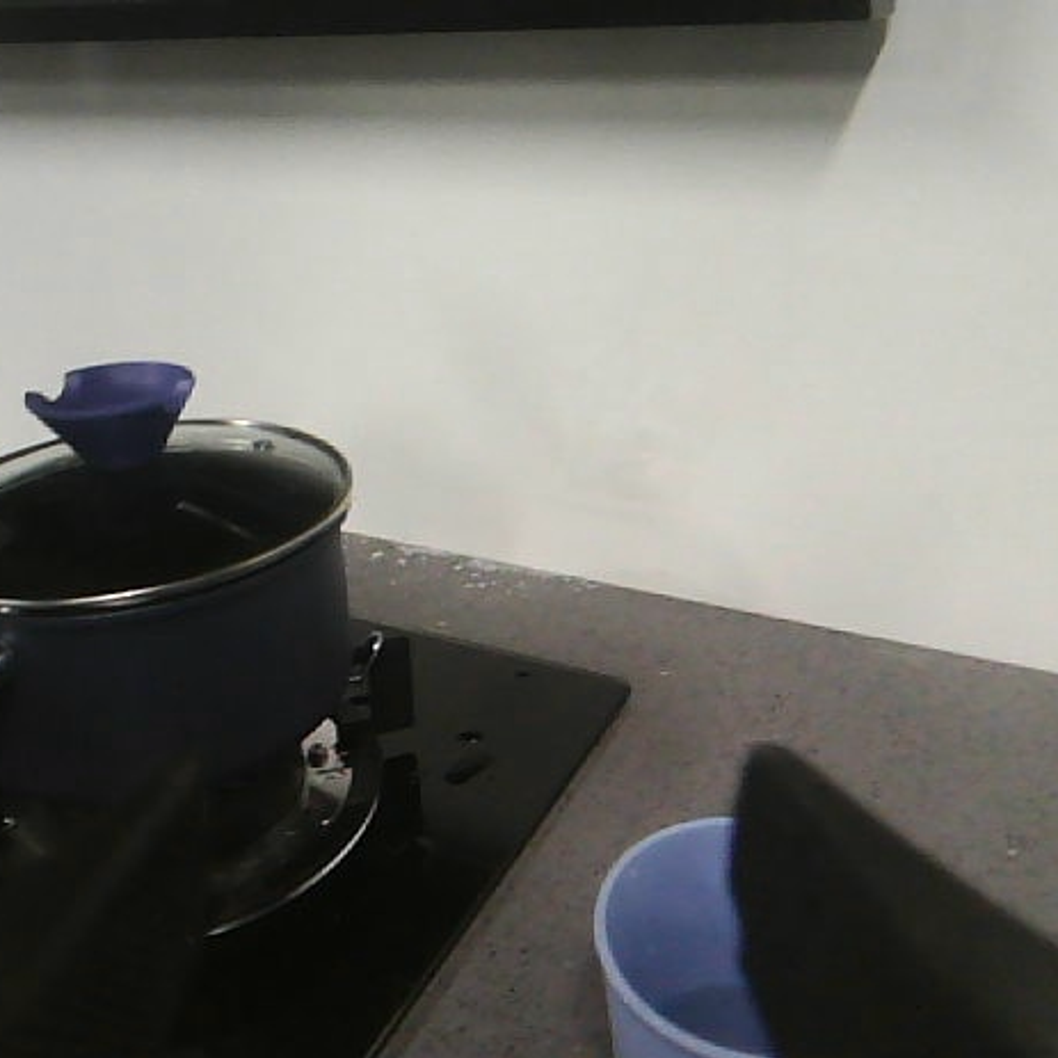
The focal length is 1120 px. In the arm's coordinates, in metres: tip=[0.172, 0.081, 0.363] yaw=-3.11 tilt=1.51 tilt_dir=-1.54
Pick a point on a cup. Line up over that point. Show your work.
Cup: pixel (695, 960)
Spot straight below the gripper: below the picture
Offset right in the picture ≈ 0.013 m
Offset up in the picture ≈ -0.037 m, after correcting for the viewing angle (in raw pixels, the point is above the landing spot)
Picture right, in the arm's axes = (cos(yaw), sin(yaw)) = (cos(-3.11), sin(-3.11)) = (-1.000, -0.032)
Picture up, in the arm's axes = (-sin(yaw), cos(yaw)) = (0.032, -1.000)
Move = offset right × picture right + offset up × picture up = 0.013 × (-1.000, -0.032) + (-0.037) × (0.032, -1.000) = (-0.014, 0.037) m
Goal = tip + move = (0.172, 0.081) + (-0.014, 0.037) = (0.158, 0.118) m
Length of the move = √((-0.014)² + 0.037²) = 0.040 m
Lined up to begin with (within 0.02 m)? 0.040 ≥ 0.02, so no
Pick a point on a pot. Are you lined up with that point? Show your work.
Pot: pixel (133, 615)
Spot straight below the gripper: below the picture
Offset right in the picture ≈ -0.115 m
Offset up in the picture ≈ 0.229 m
Picture right, in the arm's axes = (cos(yaw), sin(yaw)) = (cos(-3.11), sin(-3.11)) = (-1.000, -0.032)
Picture up, in the arm's axes = (-sin(yaw), cos(yaw)) = (0.032, -1.000)
Move = offset right × picture right + offset up × picture up = -0.115 × (-1.000, -0.032) + 0.229 × (0.032, -1.000) = (0.122, -0.225) m
Goal = tip + move = (0.172, 0.081) + (0.122, -0.225) = (0.294, -0.144) m
Length of the move = √(0.122² + (-0.225)²) = 0.256 m
Lined up (within 0.02 m)? 0.256 ≥ 0.02, so no
